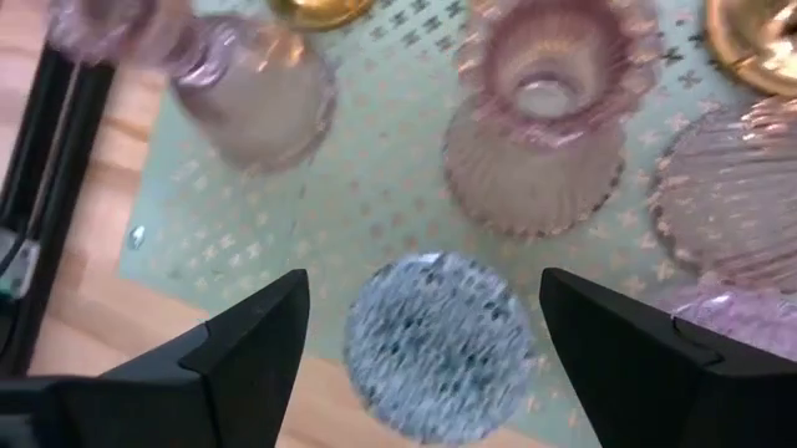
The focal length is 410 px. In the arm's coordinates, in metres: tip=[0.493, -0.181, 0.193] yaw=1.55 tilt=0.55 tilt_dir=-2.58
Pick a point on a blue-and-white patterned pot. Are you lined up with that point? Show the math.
Blue-and-white patterned pot: at (433, 345)
Spot straight below the gripper: (450, 287)
Gap right in the picture ≈ -0.006 m
Gap up in the picture ≈ -0.018 m
Picture right, in the arm's axes = (cos(yaw), sin(yaw)) = (cos(1.55), sin(1.55)) = (0.021, 1.000)
Picture up, in the arm's axes = (-sin(yaw), cos(yaw)) = (-1.000, 0.021)
Move = gap right × picture right + gap up × picture up = -0.006 × (0.021, 1.000) + (-0.018) × (-1.000, 0.021) = (0.018, -0.006) m
New position = tip + move = (0.493, -0.181) + (0.018, -0.006) = (0.511, -0.187) m
Length of the move = √(0.018² + (-0.006)²) = 0.019 m
Lined up (within 0.02 m)? 0.019 < 0.02, so yes
